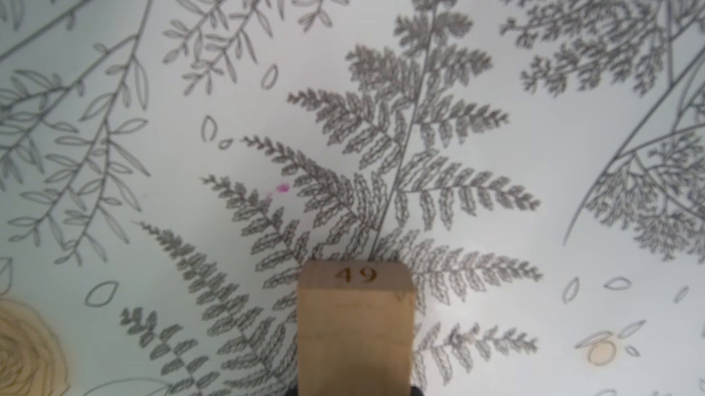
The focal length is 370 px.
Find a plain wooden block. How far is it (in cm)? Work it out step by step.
Location: (368, 380)
Endpoints: (298, 393), (409, 394)
Apparent span = sqrt((409 - 298)^2 + (394 - 393)^2) = 111 px
Physical span: about 2.5 cm
Distance = focal length * physical span / apparent span = 370 * 2.5 / 111 = 8.3 cm
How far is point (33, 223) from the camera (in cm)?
8.2
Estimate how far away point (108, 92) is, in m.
0.075
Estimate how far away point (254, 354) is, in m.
0.093
